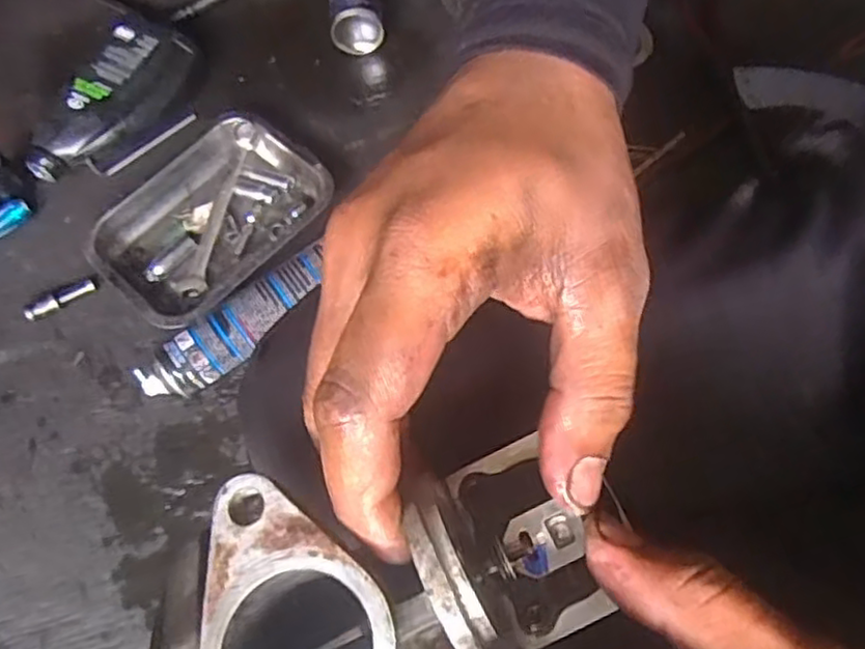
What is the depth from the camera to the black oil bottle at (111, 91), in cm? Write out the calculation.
Edge pixels: (173, 27), (48, 184)
Physical span across the line of sight ≈ 24.3 cm
Span in the image = √((173 − 48)² + (184 − 27)²) = 201 px
Focal length ≈ 700 px
Depth = focal length × physical span / span in the image = 700 × 24.3 / 201 = 84.6 cm
